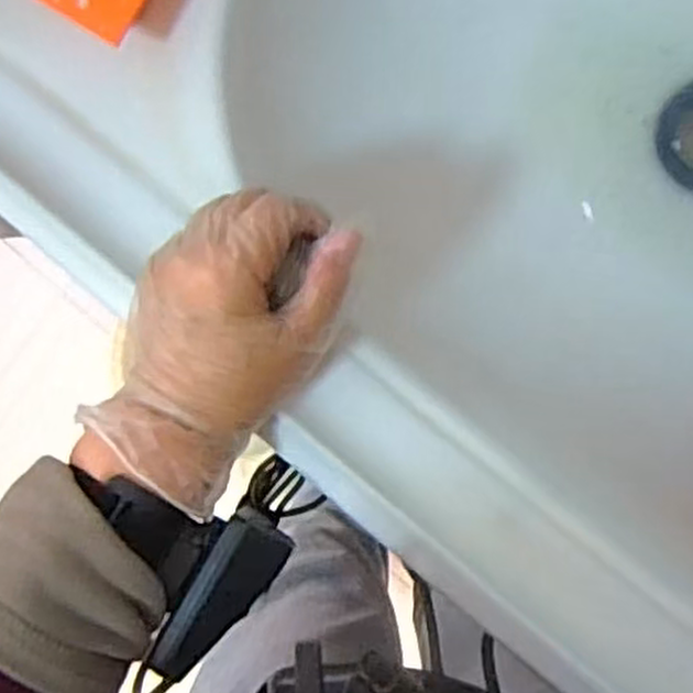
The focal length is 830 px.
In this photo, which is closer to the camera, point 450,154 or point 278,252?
point 278,252

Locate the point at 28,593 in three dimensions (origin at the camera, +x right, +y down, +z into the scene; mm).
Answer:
(-113, 86, 302)

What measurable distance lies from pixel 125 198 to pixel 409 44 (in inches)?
7.18

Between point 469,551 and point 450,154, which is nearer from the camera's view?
point 469,551

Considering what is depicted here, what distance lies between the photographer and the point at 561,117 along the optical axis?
19.19 inches

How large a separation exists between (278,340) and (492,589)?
0.156 metres

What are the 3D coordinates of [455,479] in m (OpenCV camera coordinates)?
(0.051, 0.061, 0.392)

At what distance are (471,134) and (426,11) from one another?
0.251 ft

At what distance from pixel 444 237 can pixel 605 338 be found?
11.0 cm

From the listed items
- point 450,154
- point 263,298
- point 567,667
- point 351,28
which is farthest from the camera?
point 450,154

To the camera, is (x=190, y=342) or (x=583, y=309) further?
(x=583, y=309)

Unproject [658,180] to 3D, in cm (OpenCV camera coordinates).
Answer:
(18.9, -10.1, 49.2)

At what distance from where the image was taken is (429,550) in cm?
38.5

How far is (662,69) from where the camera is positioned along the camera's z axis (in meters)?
0.477

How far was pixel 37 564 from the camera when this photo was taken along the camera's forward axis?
305 mm

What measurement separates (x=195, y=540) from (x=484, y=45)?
0.315 m

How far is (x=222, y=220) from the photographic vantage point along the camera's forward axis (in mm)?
338

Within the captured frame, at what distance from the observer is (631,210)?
1.617ft

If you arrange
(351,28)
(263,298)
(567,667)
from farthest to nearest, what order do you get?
(351,28) > (567,667) > (263,298)

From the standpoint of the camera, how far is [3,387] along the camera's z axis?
4.232 feet

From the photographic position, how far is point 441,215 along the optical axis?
47.9 cm

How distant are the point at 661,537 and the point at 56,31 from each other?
1.295ft

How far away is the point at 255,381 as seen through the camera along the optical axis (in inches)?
13.41
